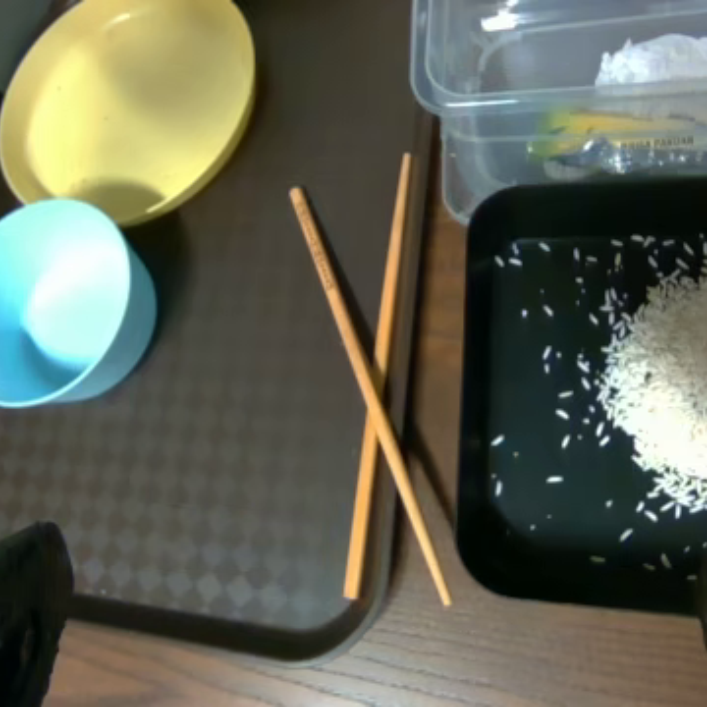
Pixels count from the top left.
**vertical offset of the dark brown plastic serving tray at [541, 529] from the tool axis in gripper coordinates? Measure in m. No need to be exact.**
The up/down offset of the dark brown plastic serving tray at [541, 529] from the tool axis, in the gripper's frame, is 0.13 m down.

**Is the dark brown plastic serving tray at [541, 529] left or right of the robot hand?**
Hmm, right.

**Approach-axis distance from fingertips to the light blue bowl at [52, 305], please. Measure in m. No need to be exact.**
0.30 m forward.

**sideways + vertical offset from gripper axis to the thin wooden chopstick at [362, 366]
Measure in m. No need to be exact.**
The in-plane displacement from the gripper axis to the thin wooden chopstick at [362, 366] amounts to 0.01 m to the left and 0.07 m down.

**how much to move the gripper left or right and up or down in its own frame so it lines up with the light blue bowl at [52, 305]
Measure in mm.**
Aligning the claw with the light blue bowl at [52, 305] in the gripper's frame takes 203 mm to the left and 67 mm down.

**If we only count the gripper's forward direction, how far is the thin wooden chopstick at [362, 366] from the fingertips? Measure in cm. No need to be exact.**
Still 23 cm.

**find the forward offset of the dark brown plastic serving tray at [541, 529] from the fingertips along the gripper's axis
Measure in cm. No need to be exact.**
Around 17 cm forward.

